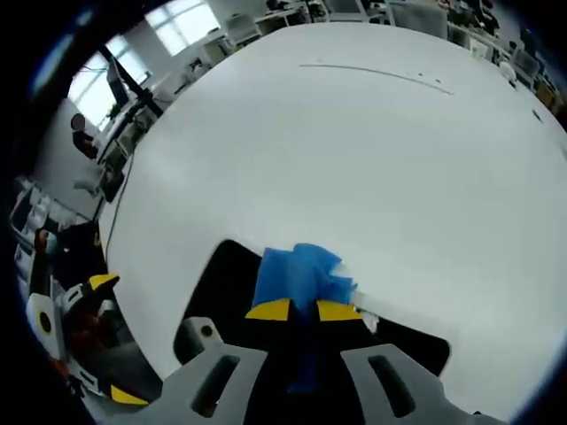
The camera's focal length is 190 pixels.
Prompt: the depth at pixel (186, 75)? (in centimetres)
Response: 303.3 centimetres.

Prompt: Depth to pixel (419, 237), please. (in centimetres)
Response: 13.0 centimetres.

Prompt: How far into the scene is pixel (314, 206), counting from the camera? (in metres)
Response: 0.166 metres.

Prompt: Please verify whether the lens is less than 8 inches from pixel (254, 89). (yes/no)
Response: No.

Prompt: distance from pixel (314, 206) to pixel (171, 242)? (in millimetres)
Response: 185 millimetres.

